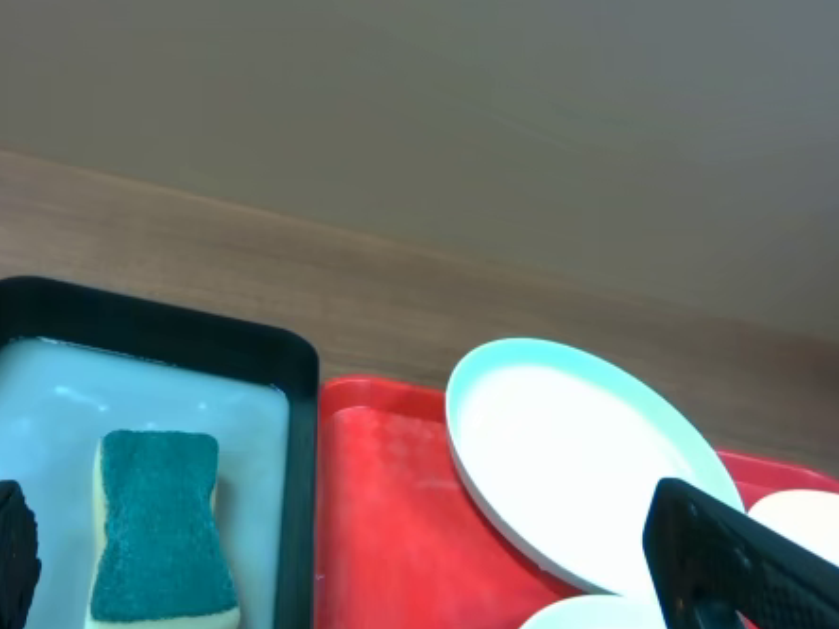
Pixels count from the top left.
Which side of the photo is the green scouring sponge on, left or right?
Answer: left
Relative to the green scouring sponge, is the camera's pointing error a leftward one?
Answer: no
